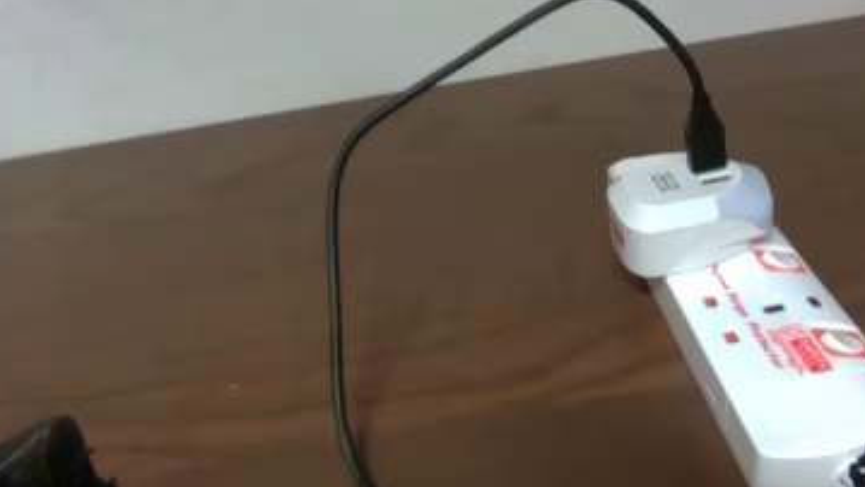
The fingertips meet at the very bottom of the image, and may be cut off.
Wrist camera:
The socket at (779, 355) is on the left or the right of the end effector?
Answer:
Looks like right.
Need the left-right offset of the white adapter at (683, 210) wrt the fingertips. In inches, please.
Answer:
Best guess: 3.5 in to the right.
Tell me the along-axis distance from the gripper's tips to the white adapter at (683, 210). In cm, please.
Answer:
Something like 22.7 cm.
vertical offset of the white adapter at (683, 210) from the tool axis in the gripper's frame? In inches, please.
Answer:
The gripper should go 2.9 in down.
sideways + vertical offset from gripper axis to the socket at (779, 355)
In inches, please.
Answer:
Move 4.5 in to the right and 4.1 in down.
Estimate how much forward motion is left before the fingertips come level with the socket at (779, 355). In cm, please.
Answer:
16.7 cm along the approach axis.
